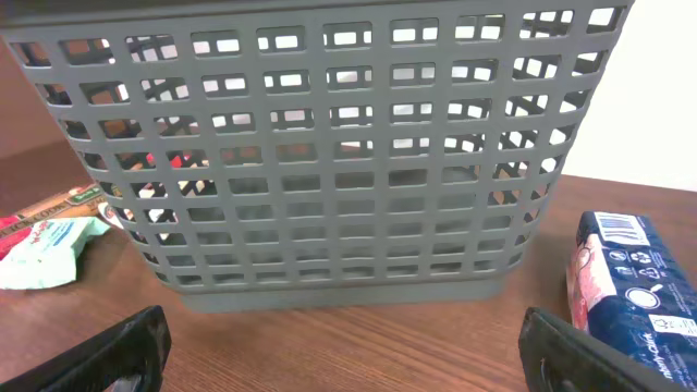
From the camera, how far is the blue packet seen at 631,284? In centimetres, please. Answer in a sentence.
From where the picture was taken, the blue packet seen at 631,284 is about 24.0 centimetres away.
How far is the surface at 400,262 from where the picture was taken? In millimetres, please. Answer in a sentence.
The z-distance from the camera to the surface at 400,262 is 284 millimetres.
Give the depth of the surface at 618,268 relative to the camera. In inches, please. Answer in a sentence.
The surface at 618,268 sits 10.1 inches from the camera.
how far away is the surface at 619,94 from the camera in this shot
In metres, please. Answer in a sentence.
The camera sees the surface at 619,94 at a depth of 0.479 metres.
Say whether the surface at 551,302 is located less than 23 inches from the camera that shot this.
Yes.
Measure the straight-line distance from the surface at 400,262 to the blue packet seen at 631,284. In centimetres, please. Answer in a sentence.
Between the surface at 400,262 and the blue packet seen at 631,284, the distance is 15.8 centimetres.
